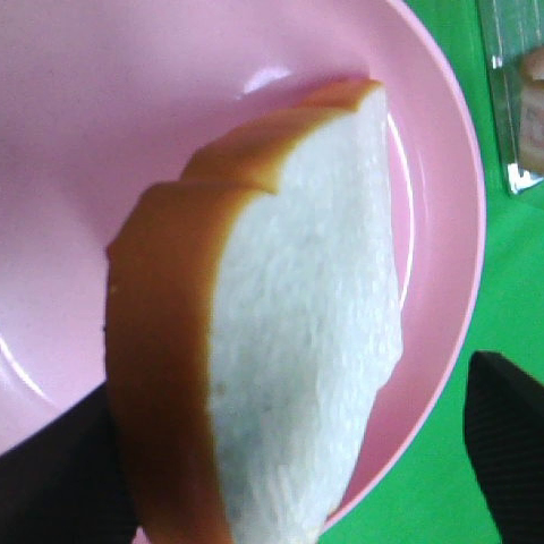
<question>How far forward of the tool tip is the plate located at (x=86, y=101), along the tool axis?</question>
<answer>5.8cm</answer>
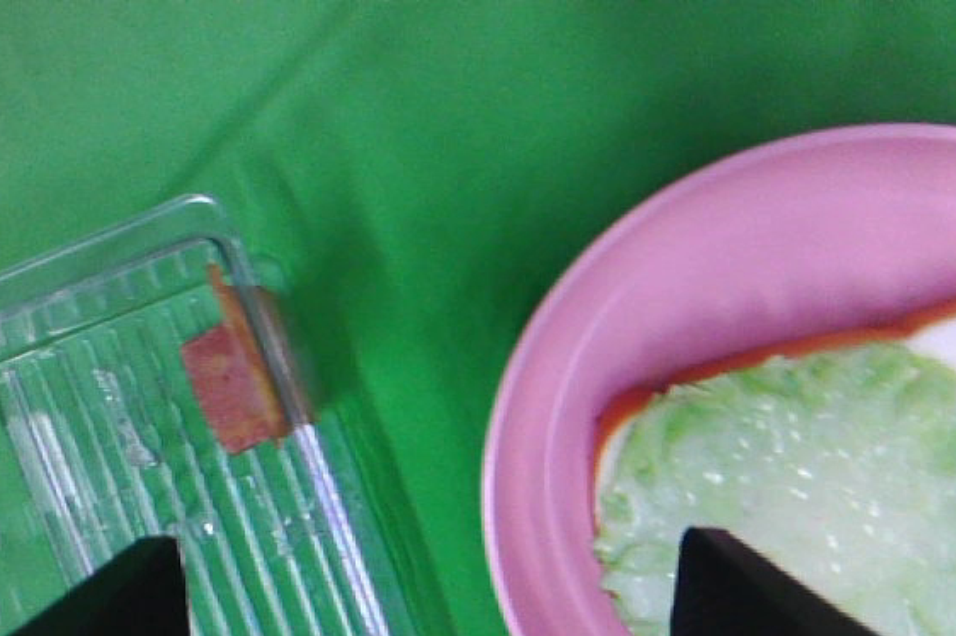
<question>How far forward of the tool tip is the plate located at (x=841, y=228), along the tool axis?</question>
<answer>13.2cm</answer>
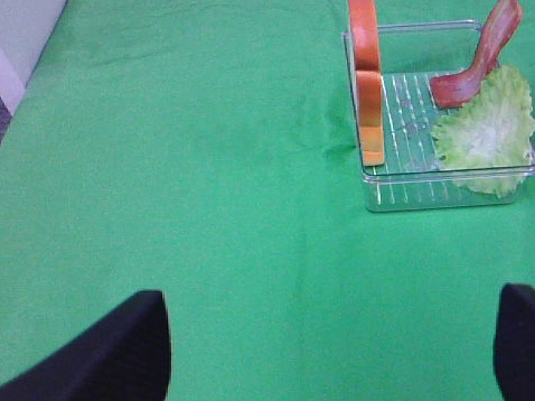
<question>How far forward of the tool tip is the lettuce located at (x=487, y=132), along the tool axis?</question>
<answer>35.9cm</answer>
